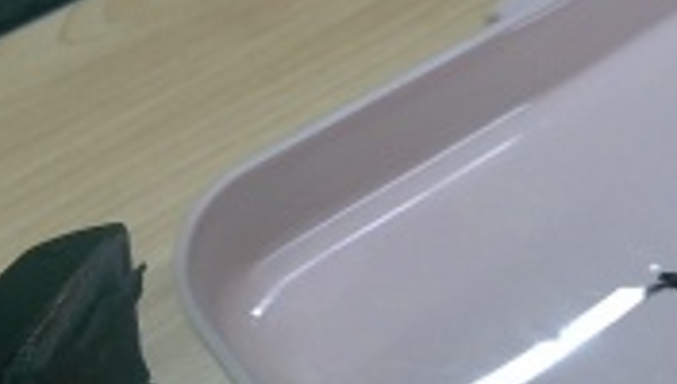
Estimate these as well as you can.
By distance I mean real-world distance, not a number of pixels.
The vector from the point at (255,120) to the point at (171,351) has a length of 94 millimetres.
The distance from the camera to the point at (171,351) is 257 millimetres.
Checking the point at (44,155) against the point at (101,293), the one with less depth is the point at (101,293).
